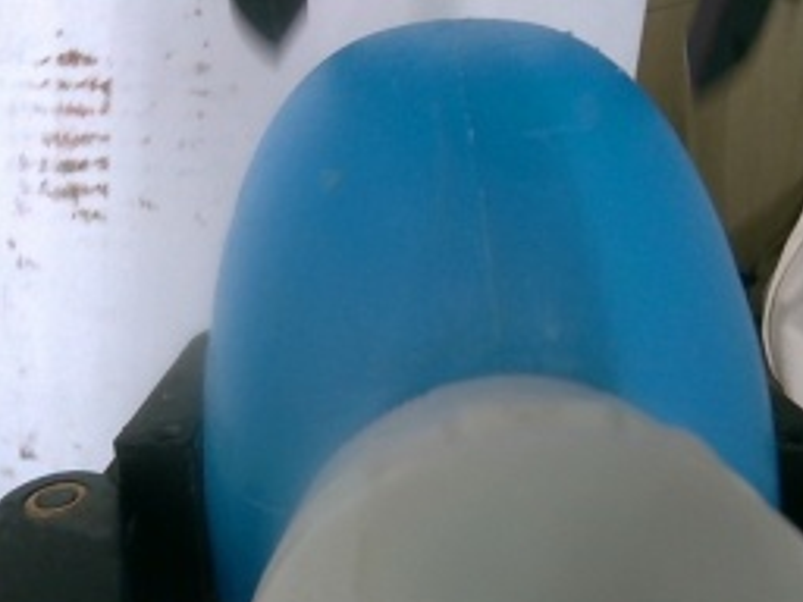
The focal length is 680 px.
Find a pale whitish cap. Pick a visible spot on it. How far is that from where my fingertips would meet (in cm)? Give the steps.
Where the fingertips would meet: pixel (438, 369), depth ≈ 11.4 cm
Pale whitish cap: pixel (534, 550), depth ≈ 5.8 cm
Ahead = object depth - fingertip depth = 5.8 - 11.4 = -5.6 cm
Right of the fingertips ≈ 0.4 cm
Down from the fingertips ≈ 1.2 cm
Total distance = sqrt(ahead^2 + right^2 + down^2) = sqrt((-5.6)^2 + 0.4^2 + 1.2^2) = 5.7 cm
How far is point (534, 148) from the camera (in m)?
0.087
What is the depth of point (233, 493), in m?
0.083
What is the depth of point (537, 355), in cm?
7.6
